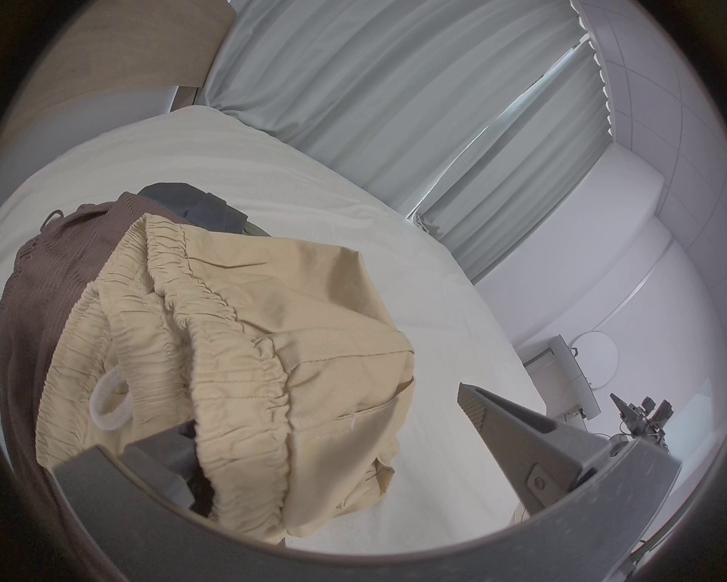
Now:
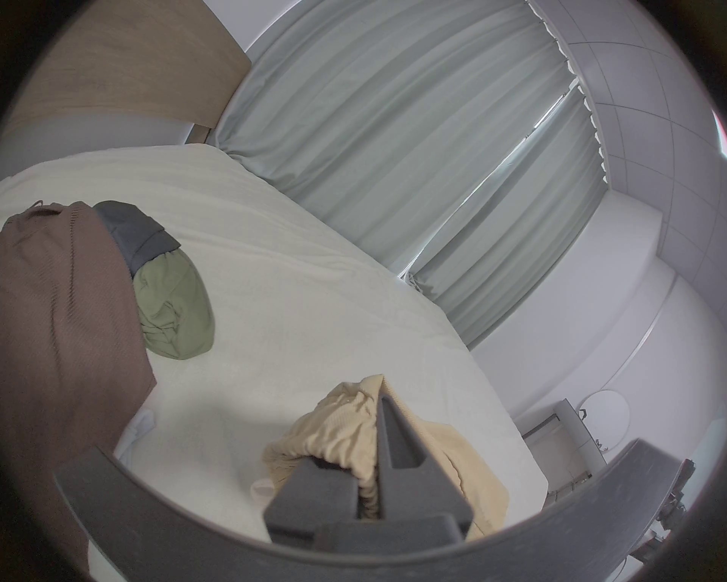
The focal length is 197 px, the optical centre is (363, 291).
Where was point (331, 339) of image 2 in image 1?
[385, 283]
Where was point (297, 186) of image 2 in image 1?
[300, 134]
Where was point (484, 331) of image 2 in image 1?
[485, 268]
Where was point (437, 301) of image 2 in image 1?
[443, 240]
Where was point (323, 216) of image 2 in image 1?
[330, 163]
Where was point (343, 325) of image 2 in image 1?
[388, 271]
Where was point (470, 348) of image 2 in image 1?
[474, 283]
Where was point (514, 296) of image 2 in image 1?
[515, 235]
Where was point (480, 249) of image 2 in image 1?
[485, 190]
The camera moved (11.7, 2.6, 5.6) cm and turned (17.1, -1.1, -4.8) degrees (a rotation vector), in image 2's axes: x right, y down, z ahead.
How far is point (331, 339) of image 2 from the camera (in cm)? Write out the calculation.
Match in image 1: (385, 283)
Lens distortion: small
Without the rotation = (385, 283) rotated by (-17.1, 1.1, 4.8) degrees = (388, 345)
Disparity in x = 388 - 331 = 57 px
Pixels from centre = 388 - 363 = 25 px
Depth = (focal length * move right - pixels from centre * move ahead) / disparity = (197 * 11.7 - 25 * 5.6) / 57 = (2304.9 - 140) / 57 = 2164.9 / 57 = 38.0 cm
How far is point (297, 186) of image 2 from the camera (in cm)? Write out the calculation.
Match in image 1: (300, 134)
Lens distortion: too large to triangulate
Estimated depth: about 96.5 cm
